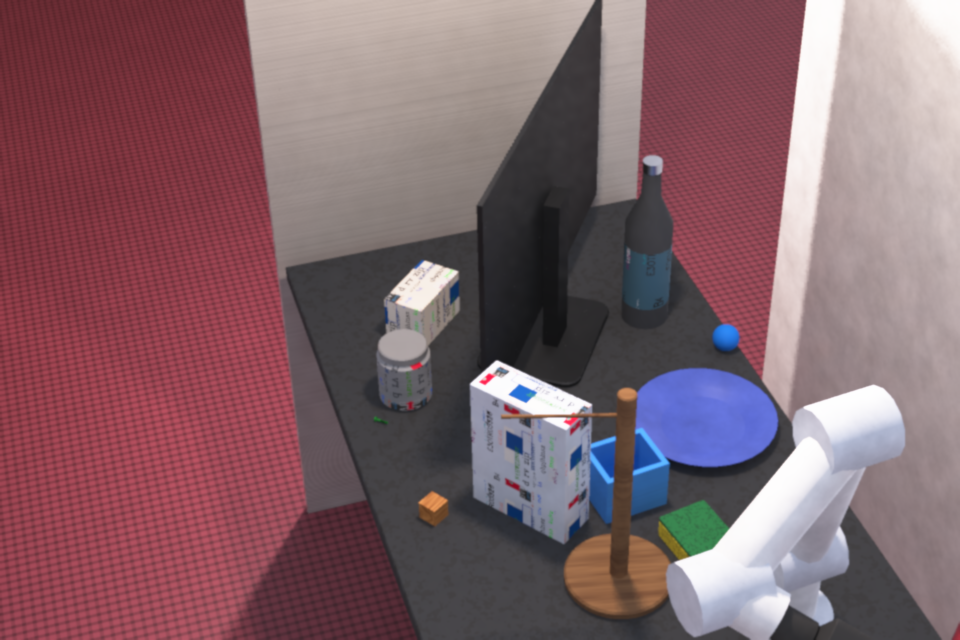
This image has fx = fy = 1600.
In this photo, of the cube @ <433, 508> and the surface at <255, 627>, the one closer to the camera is the cube @ <433, 508>.
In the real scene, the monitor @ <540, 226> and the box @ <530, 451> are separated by 0.4m, point to point.
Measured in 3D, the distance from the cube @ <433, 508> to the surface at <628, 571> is 0.3m.
